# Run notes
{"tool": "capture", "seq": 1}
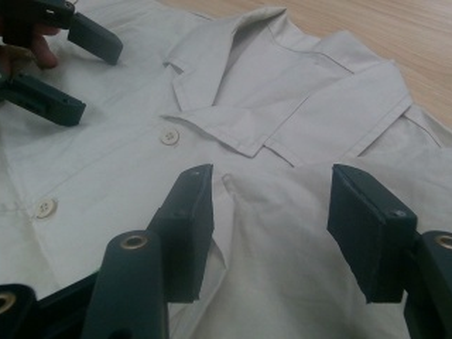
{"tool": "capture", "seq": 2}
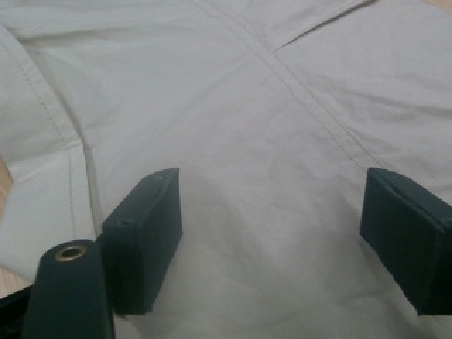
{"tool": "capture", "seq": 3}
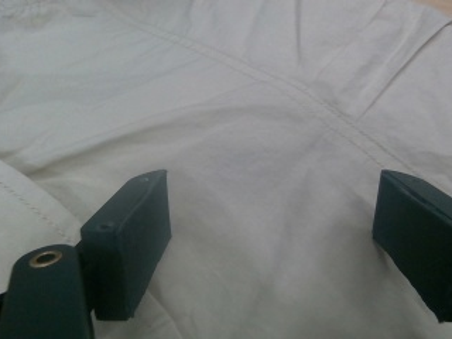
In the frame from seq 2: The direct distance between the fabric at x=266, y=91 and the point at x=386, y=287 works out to 9.8 cm.
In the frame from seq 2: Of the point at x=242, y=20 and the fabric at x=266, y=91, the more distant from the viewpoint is the point at x=242, y=20.
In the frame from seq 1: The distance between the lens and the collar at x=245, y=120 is 18.5 cm.
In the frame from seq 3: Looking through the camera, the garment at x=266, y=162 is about 12.1 cm away.
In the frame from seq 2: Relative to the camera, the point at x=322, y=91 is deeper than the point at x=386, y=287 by 5.8 cm.
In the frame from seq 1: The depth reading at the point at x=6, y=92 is 18.6 cm.
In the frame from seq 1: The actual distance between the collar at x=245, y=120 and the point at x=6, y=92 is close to 14.0 cm.
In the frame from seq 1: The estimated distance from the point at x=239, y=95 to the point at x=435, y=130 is 11.7 cm.
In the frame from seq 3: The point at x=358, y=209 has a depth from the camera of 11.0 cm.
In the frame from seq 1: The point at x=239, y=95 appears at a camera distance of 20.4 cm.
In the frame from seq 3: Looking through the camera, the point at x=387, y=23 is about 15.7 cm away.
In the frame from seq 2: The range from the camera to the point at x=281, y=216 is 11.4 cm.
